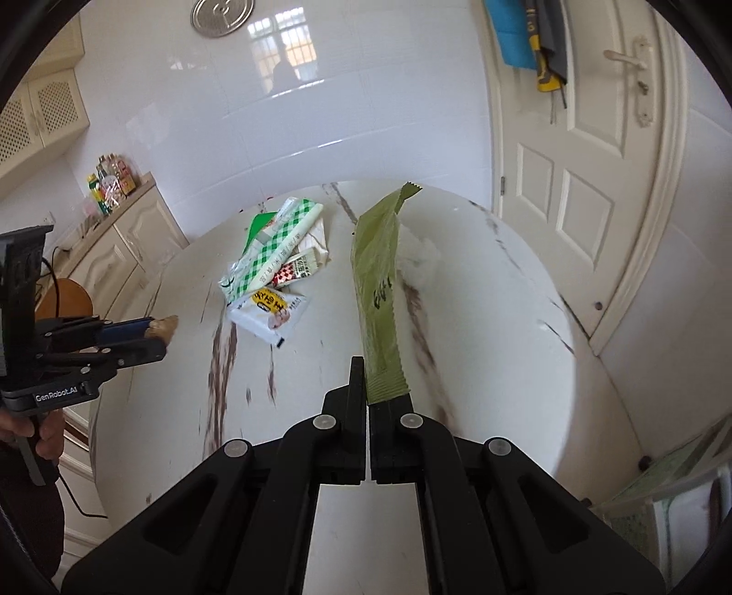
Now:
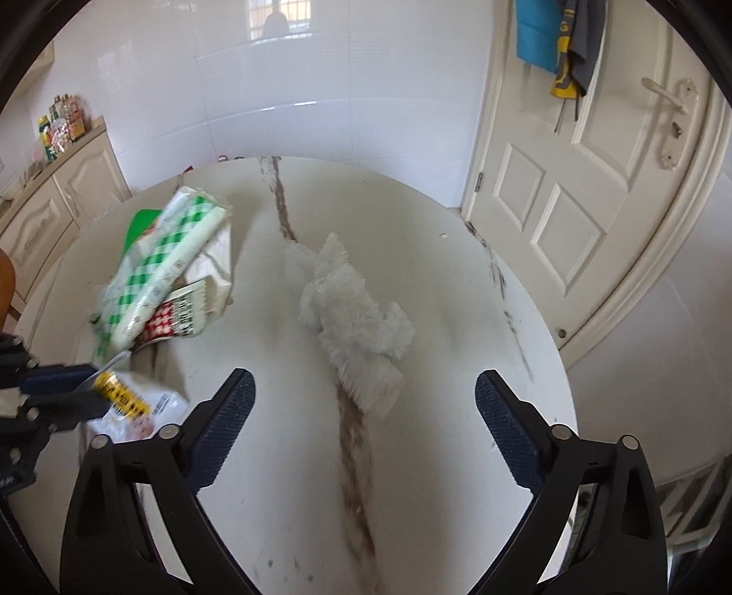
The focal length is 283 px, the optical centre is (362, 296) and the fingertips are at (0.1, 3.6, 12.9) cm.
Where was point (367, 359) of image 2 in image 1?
[415, 265]
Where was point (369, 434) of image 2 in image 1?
[423, 302]
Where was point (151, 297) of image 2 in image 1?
[280, 256]
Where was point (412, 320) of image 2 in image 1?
[440, 249]
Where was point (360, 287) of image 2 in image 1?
[407, 231]
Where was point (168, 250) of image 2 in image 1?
[290, 229]
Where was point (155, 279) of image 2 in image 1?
[283, 245]
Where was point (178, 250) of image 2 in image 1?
[297, 228]
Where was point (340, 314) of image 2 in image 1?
[398, 244]
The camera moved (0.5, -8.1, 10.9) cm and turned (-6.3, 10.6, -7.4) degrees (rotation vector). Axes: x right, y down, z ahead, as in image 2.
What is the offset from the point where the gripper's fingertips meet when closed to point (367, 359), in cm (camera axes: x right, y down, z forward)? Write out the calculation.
Match in image 1: (415, 265)
Lens distortion: small
With the camera's turn undone = (415, 265) rotated by (6.3, -10.6, 7.4) degrees = (368, 238)
Disparity in y = 238 - 359 = -121 px
Pixels from centre = 238 - 296 = -58 px
Depth = (focal length × move down - pixels from centre × move ahead) / disparity = (283 × (-8.1) - (-58) × 10.9) / (-121) = (-2292.3 - (-632.2)) / (-121) = -1660.1 / (-121) = 13.7 cm
Right of the camera = (x - centre x) × depth / focal length = (367 - 362) × 13.7 / 283 = 0.2 cm
Down from the camera = (y - centre y) × depth / focal length = (359 - 296) × 13.7 / 283 = 3.0 cm
From the fingertips = (right, down, depth) - fingertips = (0.2, 3.0, 13.7) - (0.1, 3.6, 12.9) = (0.1, -0.6, 0.8) cm
Would closing now pinch that exact spot? maybe
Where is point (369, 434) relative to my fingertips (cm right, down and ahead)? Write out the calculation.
Match in image 1: (423, 302)
Lens distortion: too large to triangulate
Estimated depth ≈ 12.0 cm
Right of the camera ≈ 0.3 cm
Down from the camera ≈ 6.4 cm
From the fingertips = (right, down, depth) - fingertips = (0.3, 6.4, 12.0) - (0.1, 3.6, 12.9) = (0.2, 2.8, -0.9) cm
Would closing now pinch that exact spot? no
